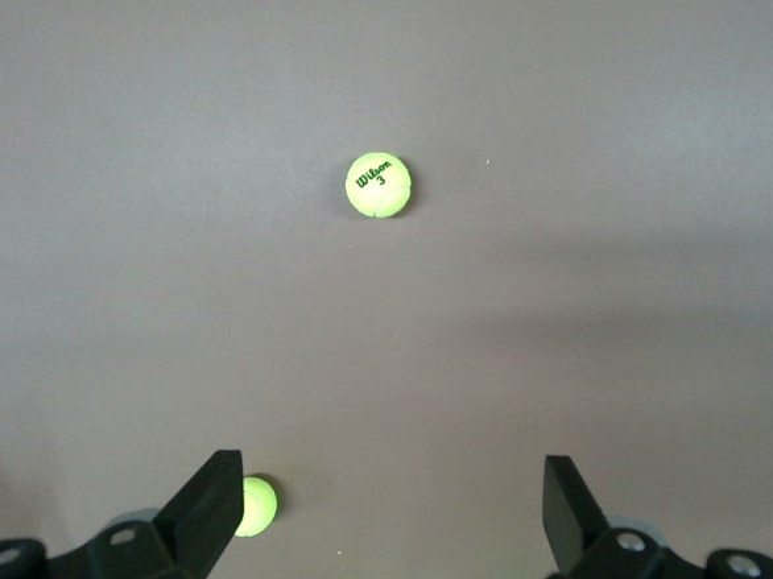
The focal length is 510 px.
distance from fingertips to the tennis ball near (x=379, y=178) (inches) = 15.7
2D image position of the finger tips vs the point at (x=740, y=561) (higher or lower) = higher
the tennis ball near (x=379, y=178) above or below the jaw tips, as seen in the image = above
